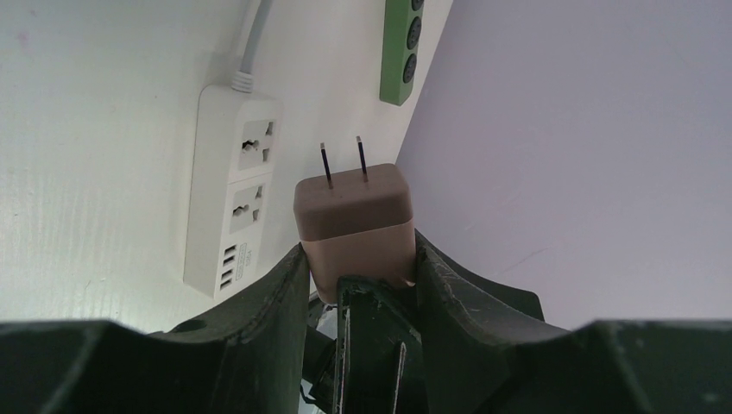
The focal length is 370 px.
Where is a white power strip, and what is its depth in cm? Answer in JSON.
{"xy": [237, 129], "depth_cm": 23.1}
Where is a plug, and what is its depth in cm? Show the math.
Position in the image: (354, 220)
Edge pixels: (299, 229), (411, 205)
Apparent span = sqrt((411 - 299)^2 + (229 - 205)^2) = 115 px
Actual span: about 4.0 cm
Distance from the camera = focal length * actual span / apparent span = 370 * 4.0 / 115 = 12.9 cm
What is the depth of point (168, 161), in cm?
23.1
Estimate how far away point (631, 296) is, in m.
0.626
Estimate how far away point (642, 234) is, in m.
0.608
